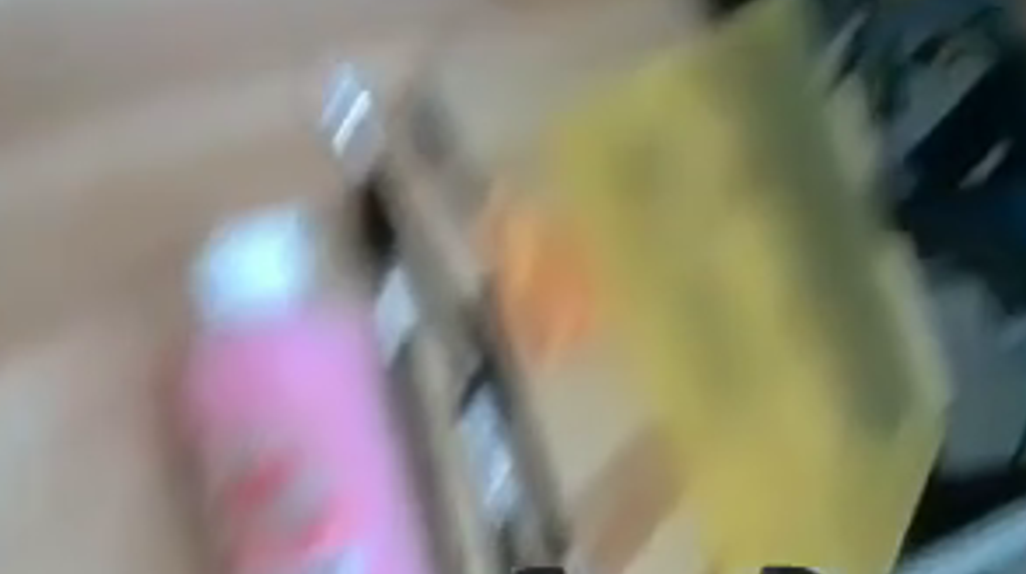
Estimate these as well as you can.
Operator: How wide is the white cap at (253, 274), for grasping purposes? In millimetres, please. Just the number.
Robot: 34
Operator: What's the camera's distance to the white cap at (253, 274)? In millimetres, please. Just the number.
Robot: 294
